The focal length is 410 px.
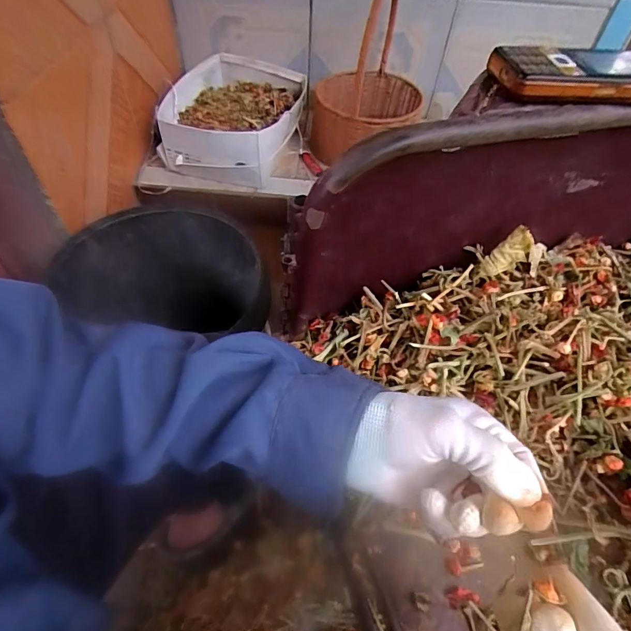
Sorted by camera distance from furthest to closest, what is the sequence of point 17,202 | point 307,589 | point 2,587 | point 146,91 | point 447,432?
point 146,91, point 307,589, point 17,202, point 2,587, point 447,432

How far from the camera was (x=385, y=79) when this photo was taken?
92.0 cm

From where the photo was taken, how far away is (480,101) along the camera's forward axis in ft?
1.051

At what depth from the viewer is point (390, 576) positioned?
0.316 m

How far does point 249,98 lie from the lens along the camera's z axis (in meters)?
0.836

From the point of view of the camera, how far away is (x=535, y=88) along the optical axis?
306mm

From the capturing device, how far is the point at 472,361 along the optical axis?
386 mm

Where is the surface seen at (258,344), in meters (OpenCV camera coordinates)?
(-0.043, 0.022, 0.308)

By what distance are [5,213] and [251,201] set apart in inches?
15.85

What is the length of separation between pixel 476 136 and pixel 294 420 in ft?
0.778

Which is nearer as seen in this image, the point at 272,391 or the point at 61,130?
the point at 272,391

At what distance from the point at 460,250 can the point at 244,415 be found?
0.291 meters

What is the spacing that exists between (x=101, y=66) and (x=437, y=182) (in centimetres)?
61.5

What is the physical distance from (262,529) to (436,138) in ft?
2.008

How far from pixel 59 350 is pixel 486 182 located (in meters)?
0.369

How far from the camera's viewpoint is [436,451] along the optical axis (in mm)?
233

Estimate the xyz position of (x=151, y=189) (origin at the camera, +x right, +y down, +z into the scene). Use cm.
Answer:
(-31.4, -24.2, 78.5)

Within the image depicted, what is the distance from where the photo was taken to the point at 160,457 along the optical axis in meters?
0.293

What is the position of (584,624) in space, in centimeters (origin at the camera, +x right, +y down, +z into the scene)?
(12.4, 14.3, 19.0)

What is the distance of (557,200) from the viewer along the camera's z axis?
426 millimetres

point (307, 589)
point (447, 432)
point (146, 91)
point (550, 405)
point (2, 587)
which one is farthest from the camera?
point (146, 91)

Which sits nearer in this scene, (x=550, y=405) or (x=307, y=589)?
(x=550, y=405)

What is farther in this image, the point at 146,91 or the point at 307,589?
the point at 146,91
